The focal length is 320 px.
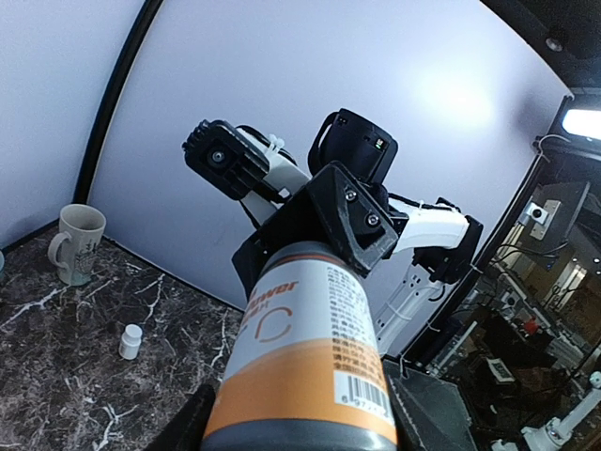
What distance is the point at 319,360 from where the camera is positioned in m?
0.073

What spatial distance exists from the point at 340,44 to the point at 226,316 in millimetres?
650

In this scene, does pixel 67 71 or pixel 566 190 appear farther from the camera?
pixel 566 190

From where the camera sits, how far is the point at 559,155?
568 millimetres

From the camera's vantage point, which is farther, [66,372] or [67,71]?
[67,71]

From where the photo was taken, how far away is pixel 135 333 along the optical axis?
0.458 meters

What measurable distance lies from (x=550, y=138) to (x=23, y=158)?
1.152 metres

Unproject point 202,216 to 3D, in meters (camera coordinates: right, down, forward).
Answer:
(-0.214, -0.025, 0.749)

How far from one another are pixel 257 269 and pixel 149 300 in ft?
1.709

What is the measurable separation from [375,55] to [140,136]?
1.864 ft

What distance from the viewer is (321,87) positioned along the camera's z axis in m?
0.641

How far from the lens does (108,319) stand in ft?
1.683

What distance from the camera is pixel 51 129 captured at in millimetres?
516

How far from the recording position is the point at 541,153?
0.635 metres

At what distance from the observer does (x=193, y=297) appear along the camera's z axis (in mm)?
707

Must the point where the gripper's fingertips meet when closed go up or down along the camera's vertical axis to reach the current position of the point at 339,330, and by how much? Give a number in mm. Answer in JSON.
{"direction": "up", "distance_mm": 25}

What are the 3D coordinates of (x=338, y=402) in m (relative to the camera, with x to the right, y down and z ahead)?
(0.010, 0.038, 0.062)

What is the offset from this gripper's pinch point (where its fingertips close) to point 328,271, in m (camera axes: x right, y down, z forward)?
(0.011, -0.038, 0.026)

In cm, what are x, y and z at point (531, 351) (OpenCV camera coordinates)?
(257.8, 134.6, 263.7)

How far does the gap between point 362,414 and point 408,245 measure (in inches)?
14.07

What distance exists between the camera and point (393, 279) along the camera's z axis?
2.611 ft

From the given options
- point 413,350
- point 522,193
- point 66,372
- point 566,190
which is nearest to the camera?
point 66,372

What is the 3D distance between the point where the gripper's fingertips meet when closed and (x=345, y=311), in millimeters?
31

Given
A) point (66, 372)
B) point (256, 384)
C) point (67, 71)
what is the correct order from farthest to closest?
point (67, 71) > point (66, 372) > point (256, 384)

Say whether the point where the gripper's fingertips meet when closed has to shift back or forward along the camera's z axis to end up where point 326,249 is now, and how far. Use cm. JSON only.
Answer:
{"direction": "forward", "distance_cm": 4.8}

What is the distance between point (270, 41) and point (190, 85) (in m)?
0.203

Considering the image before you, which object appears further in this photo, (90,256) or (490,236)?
(490,236)
